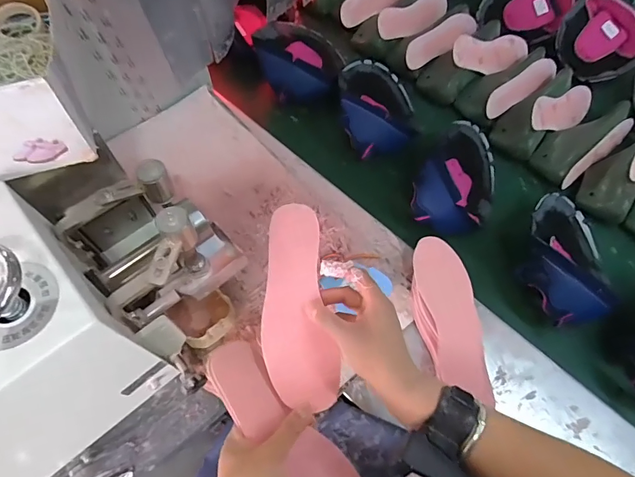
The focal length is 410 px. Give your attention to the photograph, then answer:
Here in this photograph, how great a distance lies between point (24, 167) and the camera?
38.6 cm

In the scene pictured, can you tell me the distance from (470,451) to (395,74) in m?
0.746

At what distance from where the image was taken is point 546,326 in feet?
2.039

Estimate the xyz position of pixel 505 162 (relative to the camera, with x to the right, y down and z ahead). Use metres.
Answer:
(0.357, -0.143, 0.785)

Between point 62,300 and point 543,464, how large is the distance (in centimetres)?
40.8

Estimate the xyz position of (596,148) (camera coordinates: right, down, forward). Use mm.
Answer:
(496, -157, 729)

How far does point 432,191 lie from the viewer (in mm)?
651

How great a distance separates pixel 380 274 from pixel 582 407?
1.101ft

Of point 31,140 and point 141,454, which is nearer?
point 31,140

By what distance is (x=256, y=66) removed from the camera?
0.894m

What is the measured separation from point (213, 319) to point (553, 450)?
0.432 meters

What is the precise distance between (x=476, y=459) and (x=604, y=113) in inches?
31.81

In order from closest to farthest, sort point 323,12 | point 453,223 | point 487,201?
1. point 453,223
2. point 487,201
3. point 323,12

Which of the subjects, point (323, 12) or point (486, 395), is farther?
point (323, 12)

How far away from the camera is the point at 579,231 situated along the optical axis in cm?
70.7

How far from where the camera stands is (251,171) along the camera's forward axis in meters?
0.701

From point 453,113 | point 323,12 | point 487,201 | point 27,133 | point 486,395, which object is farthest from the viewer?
point 323,12

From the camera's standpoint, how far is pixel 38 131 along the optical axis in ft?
1.191

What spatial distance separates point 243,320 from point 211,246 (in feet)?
0.446

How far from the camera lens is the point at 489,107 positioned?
0.786 meters

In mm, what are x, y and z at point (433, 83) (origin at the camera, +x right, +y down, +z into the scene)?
(235, -309, 845)

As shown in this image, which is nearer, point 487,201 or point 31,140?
point 31,140

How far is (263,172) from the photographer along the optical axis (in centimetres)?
70.2
